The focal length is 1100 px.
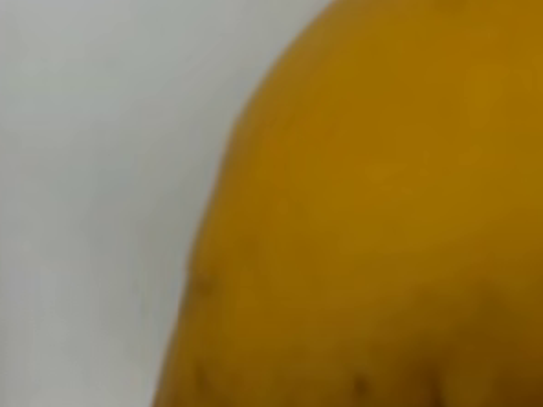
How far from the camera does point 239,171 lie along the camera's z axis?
10.7 centimetres

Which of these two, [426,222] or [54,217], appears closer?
[426,222]

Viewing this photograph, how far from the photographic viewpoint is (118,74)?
0.142 meters

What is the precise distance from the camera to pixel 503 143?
0.093 metres

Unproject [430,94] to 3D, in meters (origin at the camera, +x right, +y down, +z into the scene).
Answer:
(0.014, -0.009, 0.095)

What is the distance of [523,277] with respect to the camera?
0.301 ft

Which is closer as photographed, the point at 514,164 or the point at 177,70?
the point at 514,164

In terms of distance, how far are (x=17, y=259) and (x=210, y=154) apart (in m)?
0.030

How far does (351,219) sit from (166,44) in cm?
5.3

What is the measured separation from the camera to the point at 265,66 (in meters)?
0.138

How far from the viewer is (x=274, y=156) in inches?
4.03

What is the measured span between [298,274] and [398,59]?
2.1 centimetres

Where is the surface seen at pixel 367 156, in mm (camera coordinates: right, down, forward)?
(8, -4, 96)

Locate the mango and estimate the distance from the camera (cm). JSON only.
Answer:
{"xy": [503, 281], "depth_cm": 9.2}

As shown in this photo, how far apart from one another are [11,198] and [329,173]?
0.211 feet

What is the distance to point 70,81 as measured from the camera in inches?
5.62

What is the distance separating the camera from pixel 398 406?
9.4cm
